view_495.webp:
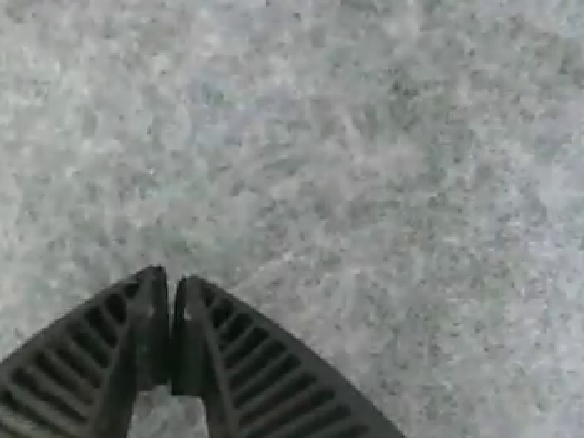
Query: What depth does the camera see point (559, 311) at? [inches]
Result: 5.9 inches.
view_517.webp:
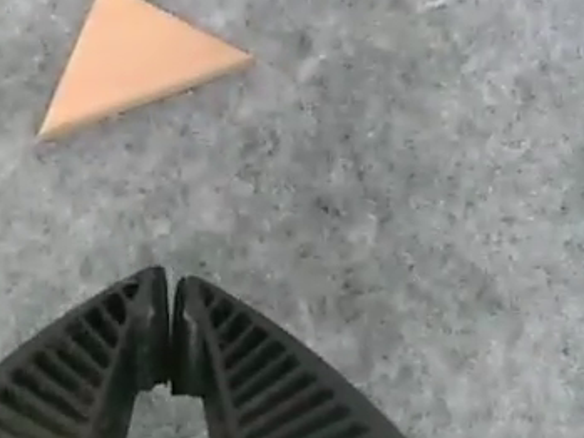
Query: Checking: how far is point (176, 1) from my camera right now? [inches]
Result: 6.2 inches.
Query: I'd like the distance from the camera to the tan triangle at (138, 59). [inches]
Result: 5.9 inches.
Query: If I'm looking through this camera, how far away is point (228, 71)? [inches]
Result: 6.3 inches.
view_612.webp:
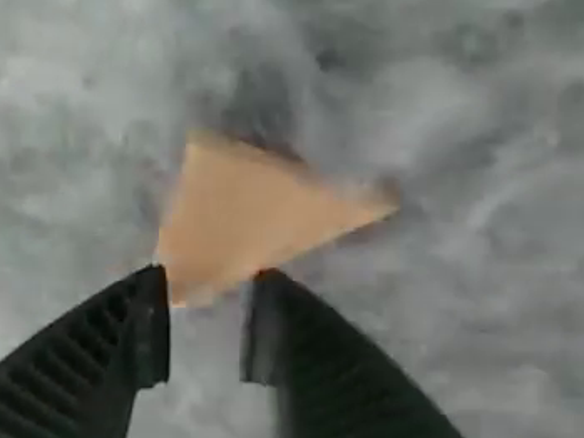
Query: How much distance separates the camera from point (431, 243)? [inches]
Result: 5.4 inches.
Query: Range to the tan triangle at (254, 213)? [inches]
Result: 5.0 inches.
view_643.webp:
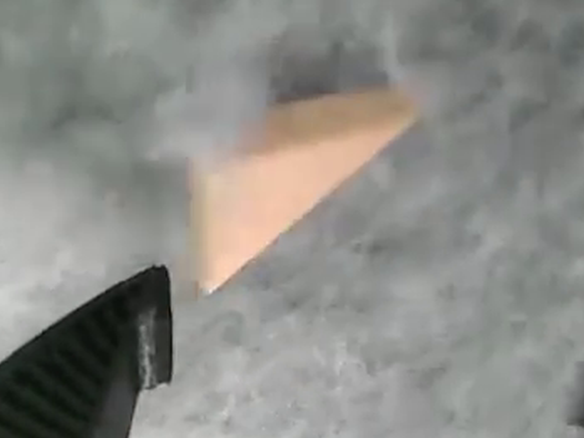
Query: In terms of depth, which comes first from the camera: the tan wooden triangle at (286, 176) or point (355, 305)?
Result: The tan wooden triangle at (286, 176).
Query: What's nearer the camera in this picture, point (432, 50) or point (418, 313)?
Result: Point (432, 50).
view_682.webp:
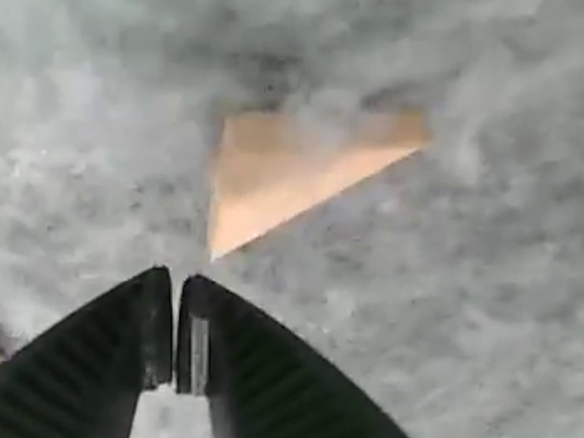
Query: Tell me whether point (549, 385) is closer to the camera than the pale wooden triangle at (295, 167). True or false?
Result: False.
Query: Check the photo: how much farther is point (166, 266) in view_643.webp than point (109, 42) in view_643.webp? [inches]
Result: 1.0 inches.
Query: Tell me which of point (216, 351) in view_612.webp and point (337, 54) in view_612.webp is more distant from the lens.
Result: Point (216, 351) in view_612.webp.
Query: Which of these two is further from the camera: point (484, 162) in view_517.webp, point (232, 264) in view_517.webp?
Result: Point (484, 162) in view_517.webp.
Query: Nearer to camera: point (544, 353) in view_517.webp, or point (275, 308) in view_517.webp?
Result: Point (275, 308) in view_517.webp.
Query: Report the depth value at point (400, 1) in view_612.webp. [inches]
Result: 4.5 inches.
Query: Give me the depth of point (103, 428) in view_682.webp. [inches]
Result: 3.7 inches.
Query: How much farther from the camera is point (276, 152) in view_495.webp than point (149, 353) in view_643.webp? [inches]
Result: 0.8 inches.
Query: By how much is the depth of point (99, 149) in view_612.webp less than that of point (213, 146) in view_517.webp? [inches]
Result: 1.3 inches.
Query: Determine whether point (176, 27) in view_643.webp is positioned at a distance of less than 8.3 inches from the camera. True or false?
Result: True.
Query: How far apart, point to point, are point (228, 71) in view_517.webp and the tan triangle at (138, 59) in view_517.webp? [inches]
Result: 0.8 inches.
